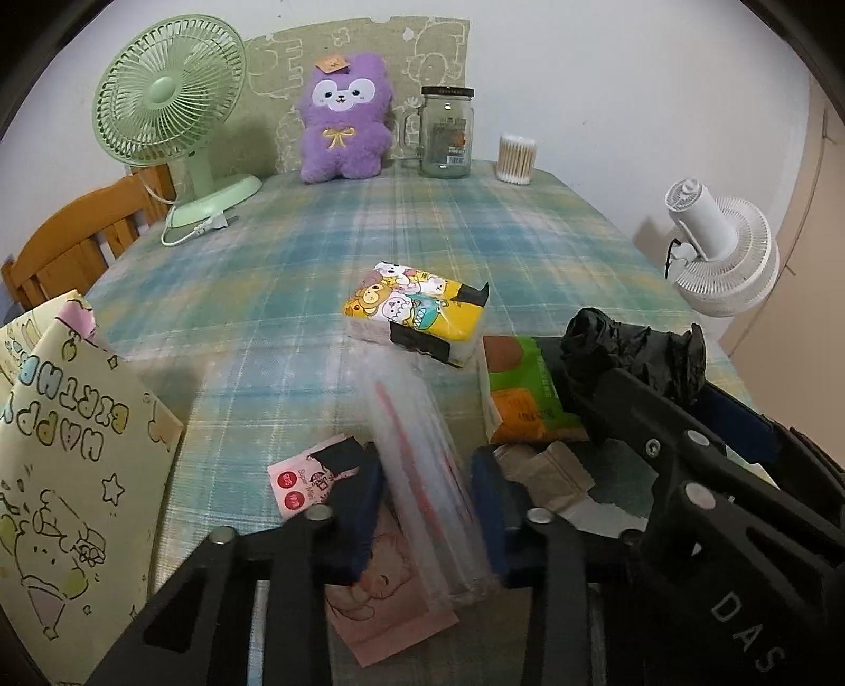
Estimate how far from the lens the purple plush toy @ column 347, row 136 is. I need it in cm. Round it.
Roughly 35 cm.

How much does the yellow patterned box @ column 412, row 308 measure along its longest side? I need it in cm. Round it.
7 cm.

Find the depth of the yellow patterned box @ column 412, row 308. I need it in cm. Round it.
17 cm.

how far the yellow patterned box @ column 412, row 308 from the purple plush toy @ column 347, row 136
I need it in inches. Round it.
approx 14 in

